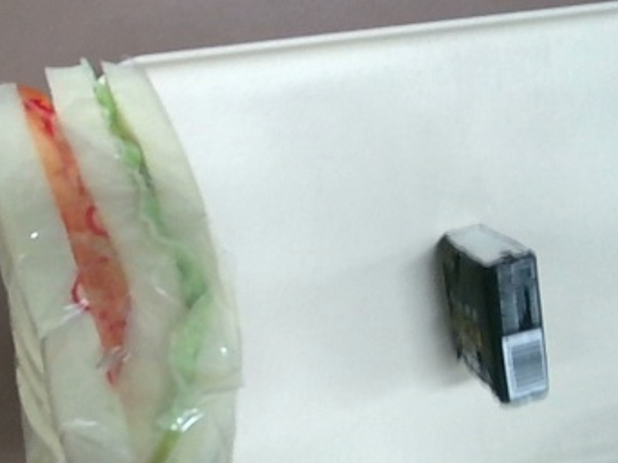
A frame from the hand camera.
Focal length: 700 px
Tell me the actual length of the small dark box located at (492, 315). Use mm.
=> About 88mm, I think.
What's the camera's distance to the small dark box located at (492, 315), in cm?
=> The small dark box located at (492, 315) sits about 31.9cm away.
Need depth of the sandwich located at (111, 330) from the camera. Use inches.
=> Looks like 5.1in.
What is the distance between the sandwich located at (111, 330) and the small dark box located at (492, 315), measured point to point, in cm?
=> Around 23.8cm.
